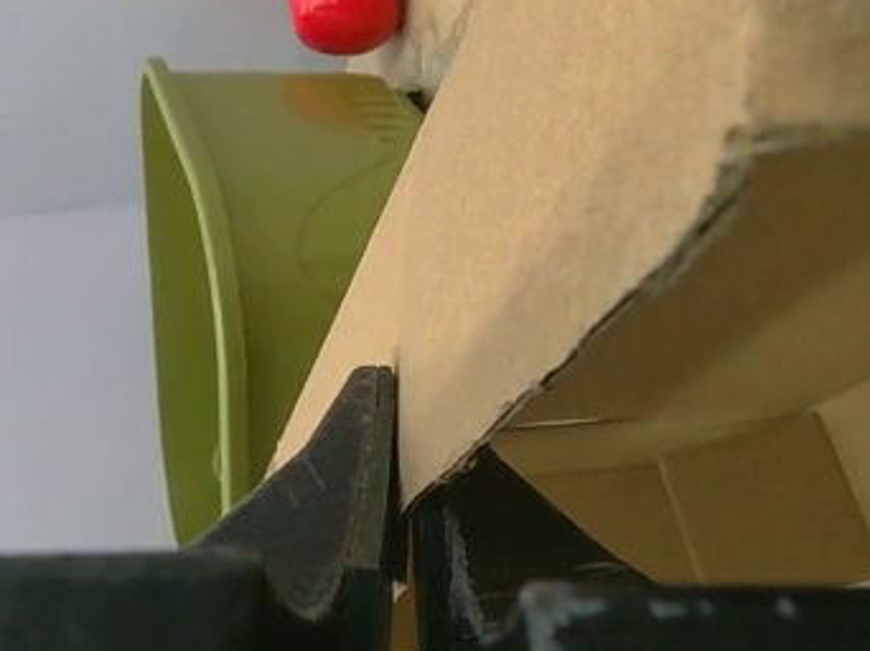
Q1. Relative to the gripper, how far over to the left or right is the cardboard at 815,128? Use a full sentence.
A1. Centering the tool tip on the cardboard at 815,128 calls for a sideways translation of 2.0 cm to the right.

